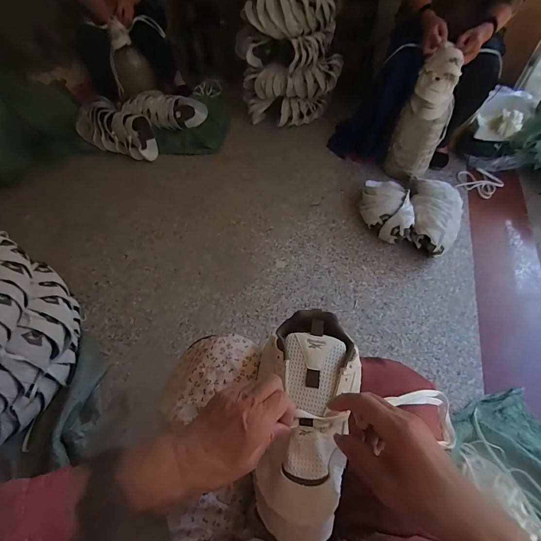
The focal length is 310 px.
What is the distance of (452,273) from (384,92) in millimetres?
797

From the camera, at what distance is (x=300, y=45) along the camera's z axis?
4.854 ft

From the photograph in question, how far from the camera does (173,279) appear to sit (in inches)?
41.78

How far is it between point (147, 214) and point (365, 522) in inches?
47.98

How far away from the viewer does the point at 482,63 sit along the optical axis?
1.143 m

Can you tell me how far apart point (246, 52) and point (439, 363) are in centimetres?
162.4

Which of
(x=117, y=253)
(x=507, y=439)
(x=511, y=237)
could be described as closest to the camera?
(x=507, y=439)

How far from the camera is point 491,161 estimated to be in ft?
4.750

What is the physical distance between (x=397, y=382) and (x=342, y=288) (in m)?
0.629

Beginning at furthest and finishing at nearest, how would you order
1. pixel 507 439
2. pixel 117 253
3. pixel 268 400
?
pixel 117 253 → pixel 507 439 → pixel 268 400

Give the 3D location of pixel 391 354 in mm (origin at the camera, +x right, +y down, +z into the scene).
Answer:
(346, 241, 900)

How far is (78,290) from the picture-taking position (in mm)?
1025

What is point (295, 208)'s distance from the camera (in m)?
1.271

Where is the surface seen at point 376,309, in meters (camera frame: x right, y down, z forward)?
(0.333, 0.121, 0.989)

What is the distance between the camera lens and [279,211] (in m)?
1.257

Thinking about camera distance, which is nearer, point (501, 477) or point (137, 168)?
point (501, 477)

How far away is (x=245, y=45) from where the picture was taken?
1557 millimetres

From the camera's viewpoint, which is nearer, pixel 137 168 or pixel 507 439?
pixel 507 439

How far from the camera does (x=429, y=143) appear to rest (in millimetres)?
1260

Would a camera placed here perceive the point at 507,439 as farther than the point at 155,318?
No

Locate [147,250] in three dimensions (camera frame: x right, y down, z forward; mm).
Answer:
(-449, -74, 1148)

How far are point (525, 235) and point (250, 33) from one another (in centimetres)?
164.9

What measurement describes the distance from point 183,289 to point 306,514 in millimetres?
817
